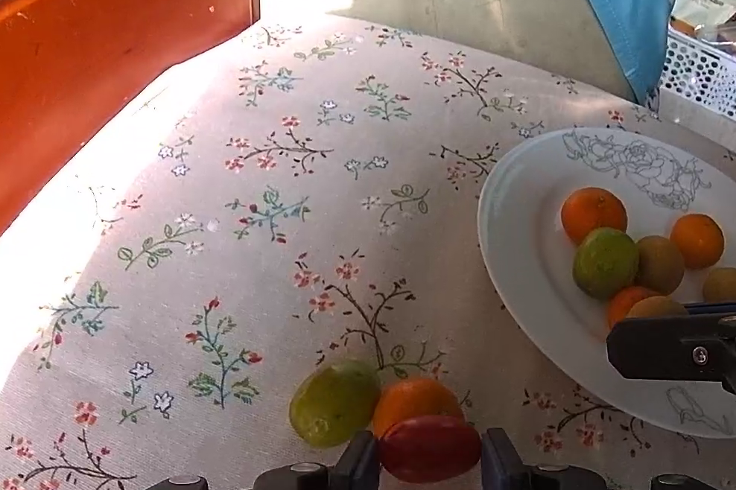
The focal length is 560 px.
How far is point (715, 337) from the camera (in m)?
0.13
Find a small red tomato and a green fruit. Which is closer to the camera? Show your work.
Small red tomato: at (427, 448), depth ≈ 14.0 cm
Green fruit: at (331, 405), depth ≈ 18.5 cm
Compare the depths: 14.0 < 18.5
Closer: small red tomato
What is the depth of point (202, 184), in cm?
27.3
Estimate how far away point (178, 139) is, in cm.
28.8
